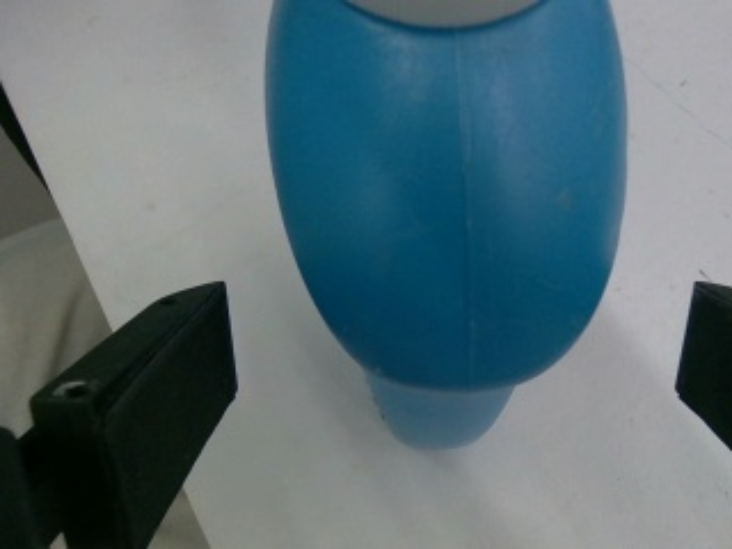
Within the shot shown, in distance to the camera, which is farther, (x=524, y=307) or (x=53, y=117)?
(x=53, y=117)

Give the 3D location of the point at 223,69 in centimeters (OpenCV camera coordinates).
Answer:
(-8.1, -11.7, 29.2)

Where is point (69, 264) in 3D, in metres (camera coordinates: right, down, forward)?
(-0.231, -0.008, 0.408)

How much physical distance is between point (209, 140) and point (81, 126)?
0.246 feet

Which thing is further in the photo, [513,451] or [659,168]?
[659,168]

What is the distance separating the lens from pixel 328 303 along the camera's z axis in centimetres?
6.9

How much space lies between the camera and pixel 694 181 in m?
0.233

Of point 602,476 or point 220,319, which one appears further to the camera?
point 602,476

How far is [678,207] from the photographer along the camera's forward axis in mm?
229

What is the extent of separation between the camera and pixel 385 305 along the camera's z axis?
0.210 ft

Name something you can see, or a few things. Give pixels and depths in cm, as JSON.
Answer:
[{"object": "bottle", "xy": [451, 207], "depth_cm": 5.7}]

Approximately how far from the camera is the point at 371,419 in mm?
208

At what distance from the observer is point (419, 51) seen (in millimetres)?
54

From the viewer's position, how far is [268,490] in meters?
0.202

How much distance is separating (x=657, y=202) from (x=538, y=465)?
139mm

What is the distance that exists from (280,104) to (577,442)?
18.4 centimetres

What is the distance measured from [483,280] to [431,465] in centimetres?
15.8

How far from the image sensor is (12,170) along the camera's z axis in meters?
1.123
